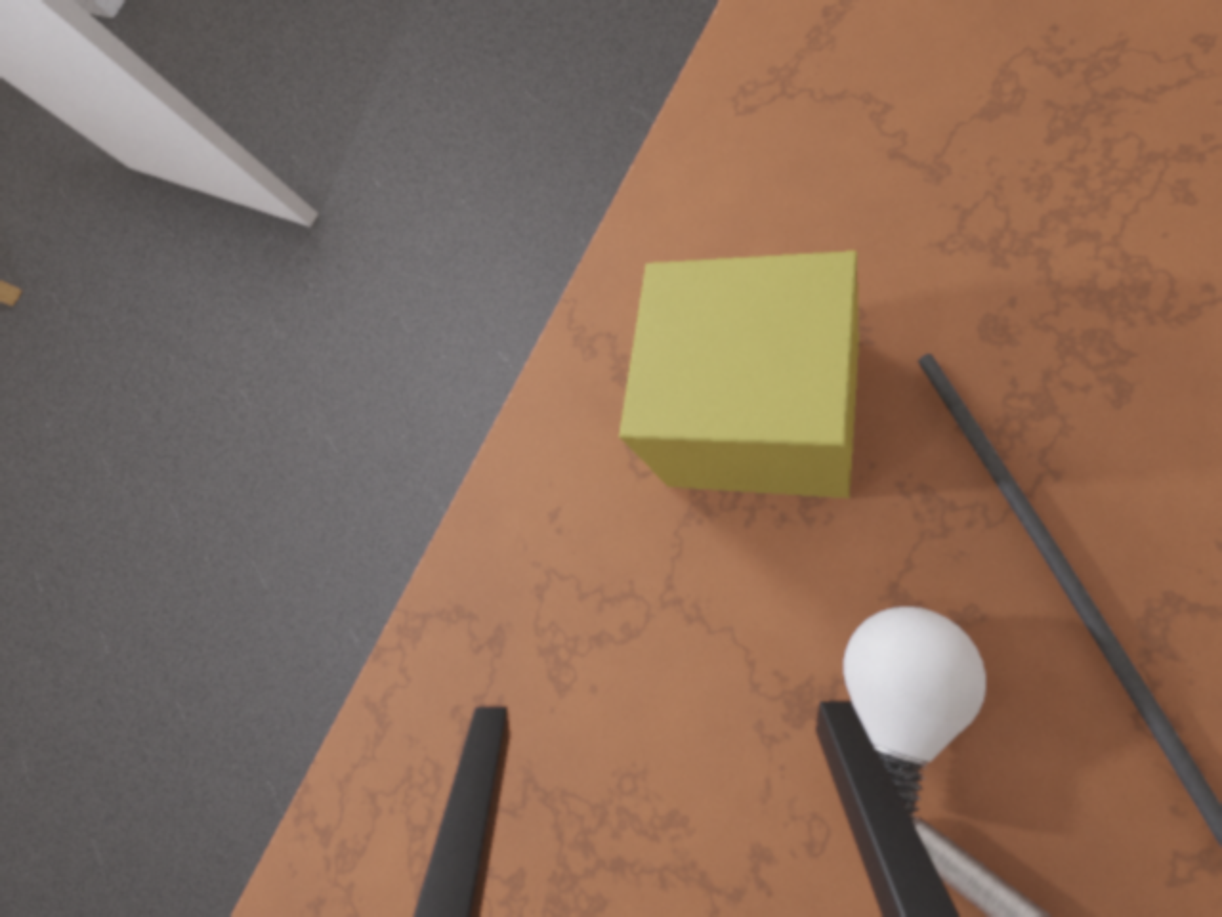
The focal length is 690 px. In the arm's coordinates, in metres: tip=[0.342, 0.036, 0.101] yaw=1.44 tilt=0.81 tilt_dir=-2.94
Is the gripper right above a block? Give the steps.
Block: pixel (747, 373)
Going straight down, the gripper lands at: (730, 709)
Gap right in the image ≈ 0.022 m
Gap up in the image ≈ 0.094 m
Image right, in the arm's axes = (cos(yaw), sin(yaw)) = (cos(1.44), sin(1.44)) = (0.130, 0.991)
Image up, in the arm's axes = (-sin(yaw), cos(yaw)) = (-0.991, 0.130)
Move = gap right × image right + gap up × image up = 0.022 × (0.130, 0.991) + 0.094 × (-0.991, 0.130) = (-0.090, 0.034) m
Target = tip + move = (0.342, 0.036) + (-0.090, 0.034) = (0.252, 0.070) m
Length of the move = √((-0.090)² + 0.034²) = 0.096 m
Lined up (within 0.02 m)? 0.096 ≥ 0.02, so no
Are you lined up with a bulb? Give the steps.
Bulb: pixel (913, 690)
Going straight down, the gripper lands at: (730, 709)
Gap right in the image ≈ 0.055 m
Gap up in the image ≈ 0.005 m
Image right, in the arm's axes = (cos(yaw), sin(yaw)) = (cos(1.44), sin(1.44)) = (0.130, 0.991)
Image up, in the arm's axes = (-sin(yaw), cos(yaw)) = (-0.991, 0.130)
Move = gap right × image right + gap up × image up = 0.055 × (0.130, 0.991) + 0.005 × (-0.991, 0.130) = (0.002, 0.055) m
Target = tip + move = (0.342, 0.036) + (0.002, 0.055) = (0.344, 0.091) m
Length of the move = √(0.002² + 0.055²) = 0.055 m
Lined up (within 0.02 m)? 0.055 ≥ 0.02, so no
